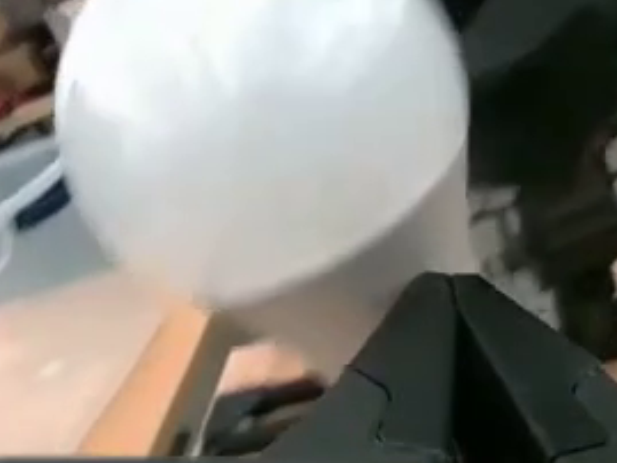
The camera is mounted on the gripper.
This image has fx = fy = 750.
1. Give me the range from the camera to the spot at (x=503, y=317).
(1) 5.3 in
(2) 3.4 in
2
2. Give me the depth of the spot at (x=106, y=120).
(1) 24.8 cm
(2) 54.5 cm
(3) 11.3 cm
3
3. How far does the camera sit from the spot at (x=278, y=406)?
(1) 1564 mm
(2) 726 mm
2
